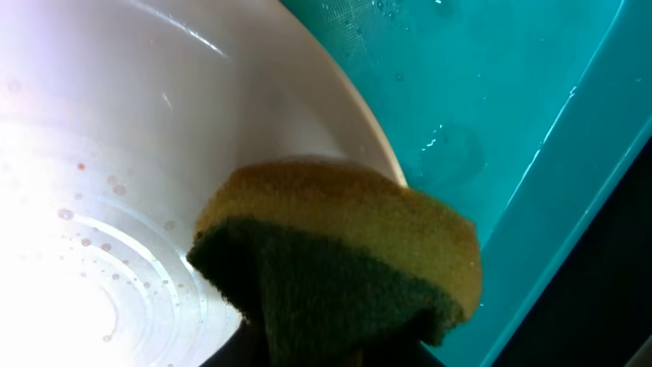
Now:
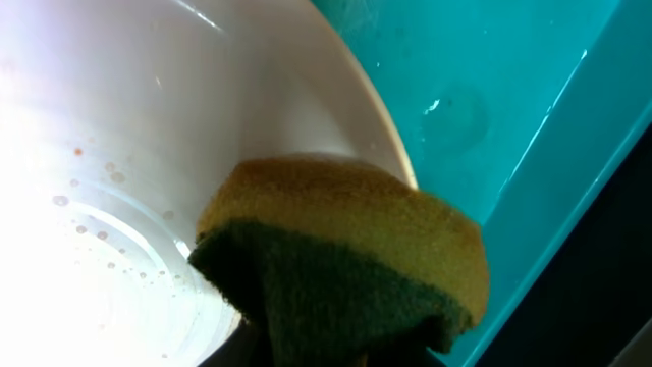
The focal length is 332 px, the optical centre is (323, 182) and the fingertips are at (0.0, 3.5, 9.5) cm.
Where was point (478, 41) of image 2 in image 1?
[472, 85]
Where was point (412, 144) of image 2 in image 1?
[411, 178]
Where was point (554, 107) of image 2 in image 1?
[545, 142]
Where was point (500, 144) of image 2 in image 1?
[495, 177]
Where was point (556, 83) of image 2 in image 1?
[546, 121]
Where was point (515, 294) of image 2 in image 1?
[512, 320]
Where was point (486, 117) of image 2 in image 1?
[482, 154]
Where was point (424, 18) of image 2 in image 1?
[421, 65]
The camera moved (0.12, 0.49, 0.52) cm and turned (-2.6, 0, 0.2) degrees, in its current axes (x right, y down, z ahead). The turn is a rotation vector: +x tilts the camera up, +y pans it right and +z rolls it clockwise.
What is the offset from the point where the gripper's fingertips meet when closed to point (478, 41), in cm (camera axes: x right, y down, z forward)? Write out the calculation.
Match in image 1: (472, 85)
Lens distortion: small
Corrected for the turn = (472, 85) rotated by (2.6, 0, -0.2) degrees = (474, 68)
Disparity in y = 68 - 41 = 27 px
Pixels from centre = 68 - 182 = -114 px
Depth = (focal length * move down - pixels from centre * move ahead) / disparity = (332 * 0.49 - (-114) * 0.52) / 27 = (162.68 - (-59.28)) / 27 = 221.96 / 27 = 8.2 cm
Right of the camera = (x - centre x) * depth / focal length = (478 - 323) * 8.2 / 332 = 3.8 cm
Down from the camera = (y - centre y) * depth / focal length = (41 - 182) * 8.2 / 332 = -3.5 cm
Offset = (right, down, depth) - fingertips = (3.8, -3.5, 8.2) - (0.0, 3.5, 9.5) = (3.8, -7.0, -1.3) cm
Between the fingers? no
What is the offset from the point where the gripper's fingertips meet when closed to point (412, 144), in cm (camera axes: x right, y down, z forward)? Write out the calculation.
Match in image 1: (411, 178)
Lens distortion: small
Corrected for the turn = (411, 178) rotated by (2.6, 0, -0.2) degrees = (411, 163)
Disparity in y = 163 - 144 = 19 px
Pixels from centre = 163 - 182 = -19 px
Depth = (focal length * move down - pixels from centre * move ahead) / disparity = (332 * 0.49 - (-19) * 0.52) / 19 = (162.68 - (-9.88)) / 19 = 172.56 / 19 = 9.1 cm
Right of the camera = (x - centre x) * depth / focal length = (412 - 323) * 9.1 / 332 = 2.4 cm
Down from the camera = (y - centre y) * depth / focal length = (144 - 182) * 9.1 / 332 = -1.0 cm
Offset = (right, down, depth) - fingertips = (2.4, -1.0, 9.1) - (0.0, 3.5, 9.5) = (2.4, -4.5, -0.4) cm
Between the fingers? no
